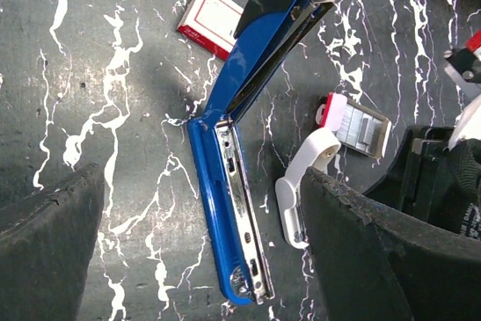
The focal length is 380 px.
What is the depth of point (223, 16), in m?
0.288
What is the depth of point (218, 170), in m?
0.275
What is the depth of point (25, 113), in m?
0.246
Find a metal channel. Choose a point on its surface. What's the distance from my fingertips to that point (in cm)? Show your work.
Where the fingertips would meet: pixel (200, 174), depth ≈ 14.9 cm
Metal channel: pixel (258, 288), depth ≈ 28.1 cm
Ahead = object depth − fingertip depth = 28.1 − 14.9 = 13.2 cm
Right of the fingertips ≈ 4.1 cm
Down from the fingertips ≈ 10.0 cm
Total distance = √(ahead² + right² + down²) = √(13.2² + 4.1² + 10.0²) = 17.1 cm
